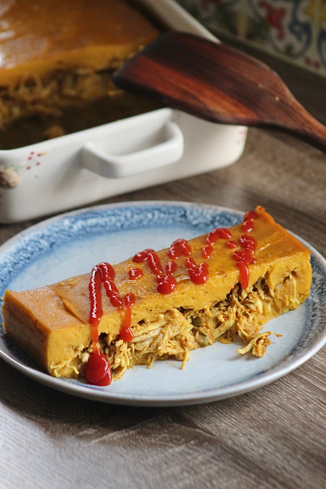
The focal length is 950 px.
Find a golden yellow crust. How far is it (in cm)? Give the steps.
Location: (166, 312)
Endpoints: (14, 339), (311, 273)
Size in pixels = √((311 − 14)² + (339 − 273)²) = 304 px
Physical size ≈ 19.9 cm
Distance from the camera = focal length × physical size ÷ size in pixels = 950 × 19.9 ÷ 304 = 62.2 cm
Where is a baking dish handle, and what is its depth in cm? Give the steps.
Location: (136, 157)
Endpoints: (83, 166), (182, 145)
Size in pixels = √((182 − 83)² + (166 − 145)²) = 101 px
Physical size ≈ 7.9 cm
Distance from the camera = focal length × physical size ÷ size in pixels = 950 × 7.9 ÷ 101 = 74.3 cm
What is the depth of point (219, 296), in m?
0.63
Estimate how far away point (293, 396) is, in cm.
60.4
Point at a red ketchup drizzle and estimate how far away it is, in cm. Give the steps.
Location: (96, 357)
Endpoints: (97, 385), (105, 262)
Size in pixels = √((105 − 97)² + (385 − 262)²) = 123 px
Physical size ≈ 7.7 cm
Distance from the camera = focal length × physical size ÷ size in pixels = 950 × 7.7 ÷ 123 = 59.5 cm
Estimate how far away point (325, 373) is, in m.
0.63
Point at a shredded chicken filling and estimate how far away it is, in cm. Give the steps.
Location: (195, 330)
Endpoints: (54, 373), (298, 300)
Size in pixels = √((298 − 54)² + (373 − 300)²) = 255 px
Physical size ≈ 16.9 cm
Distance from the camera = focal length × physical size ÷ size in pixels = 950 × 16.9 ÷ 255 = 63.0 cm
